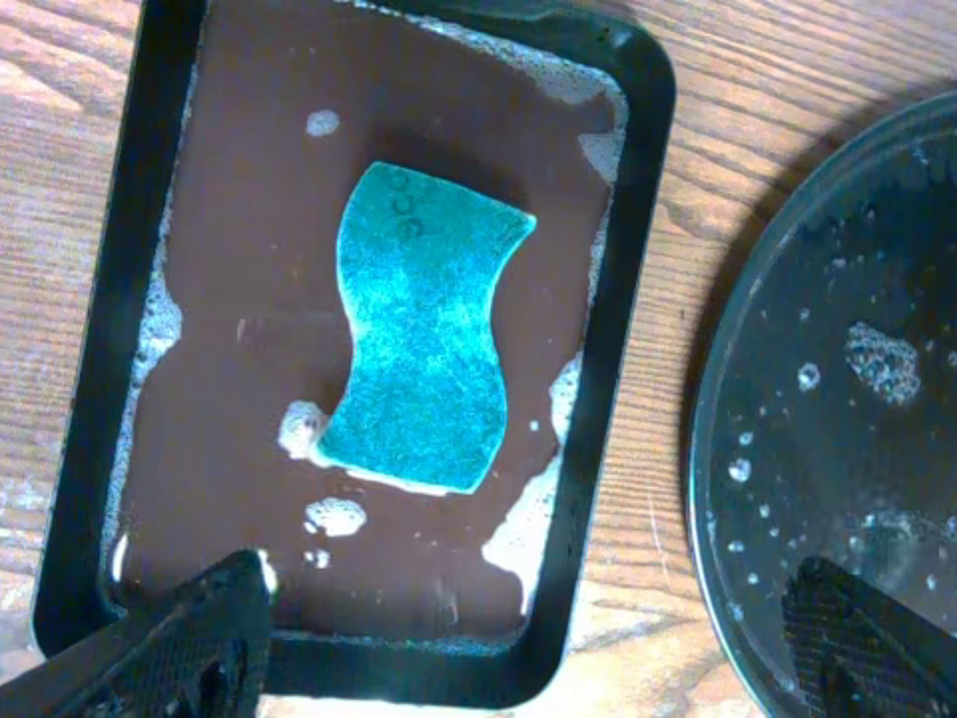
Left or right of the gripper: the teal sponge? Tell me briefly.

Confirmed: left.

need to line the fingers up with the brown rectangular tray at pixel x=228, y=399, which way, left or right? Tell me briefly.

Going by the photo, left.

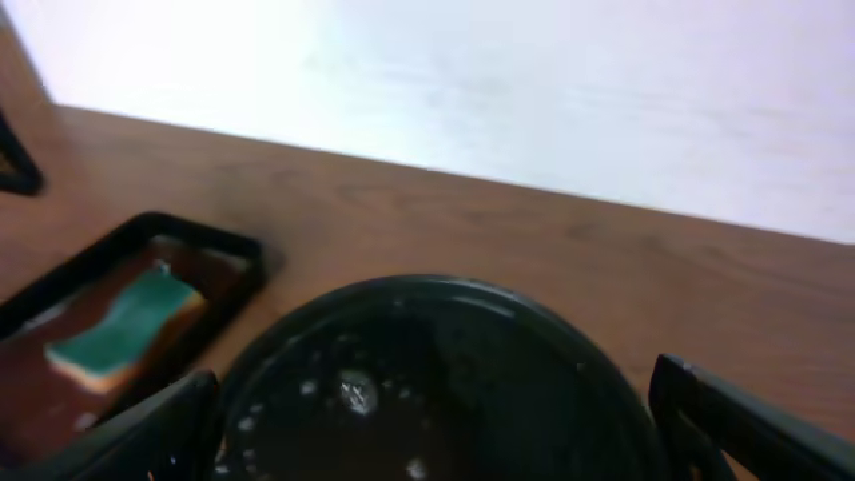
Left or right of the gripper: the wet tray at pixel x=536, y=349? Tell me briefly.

Confirmed: right.

